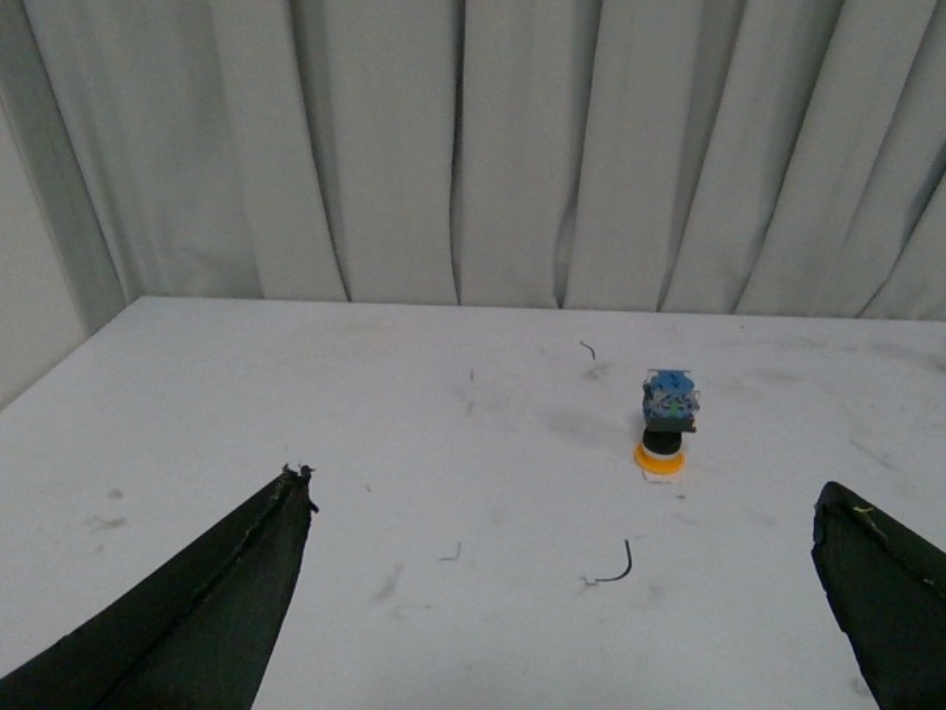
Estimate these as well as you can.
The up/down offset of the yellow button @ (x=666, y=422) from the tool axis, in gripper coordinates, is 0.206 meters down.
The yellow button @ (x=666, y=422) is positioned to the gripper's right.
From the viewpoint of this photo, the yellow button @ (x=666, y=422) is 0.454 meters away.
